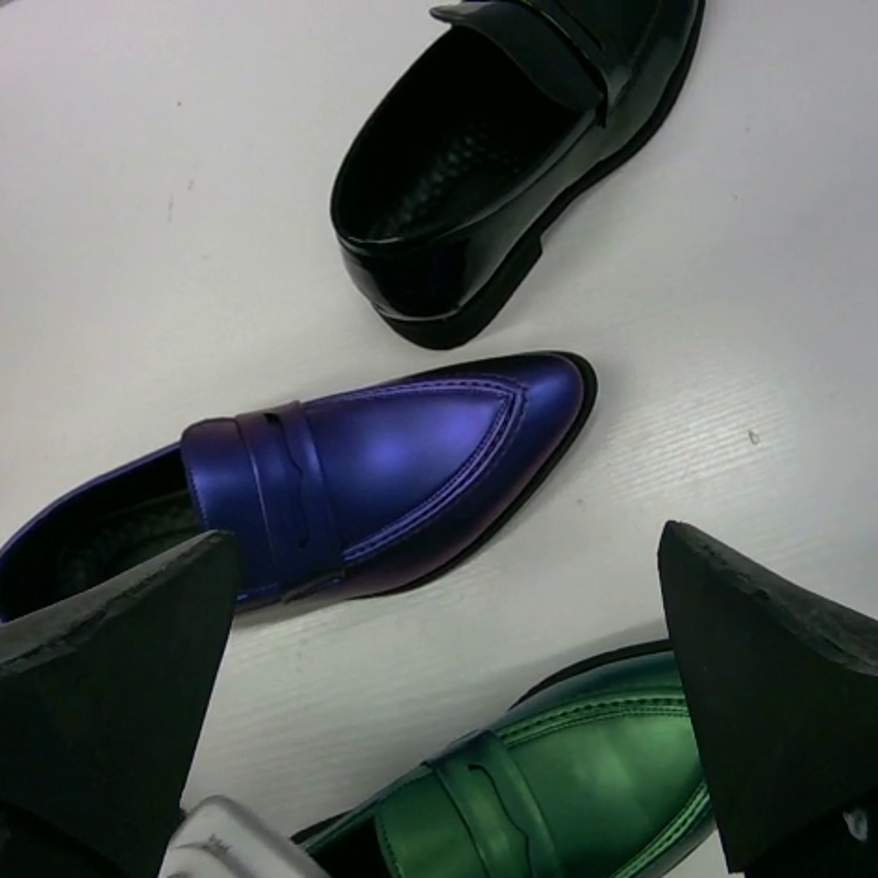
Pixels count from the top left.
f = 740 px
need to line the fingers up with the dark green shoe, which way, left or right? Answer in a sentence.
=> The lateral correction needed for the dark green shoe is to the right.
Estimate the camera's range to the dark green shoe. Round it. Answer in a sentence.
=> The depth of the dark green shoe is 29 centimetres.
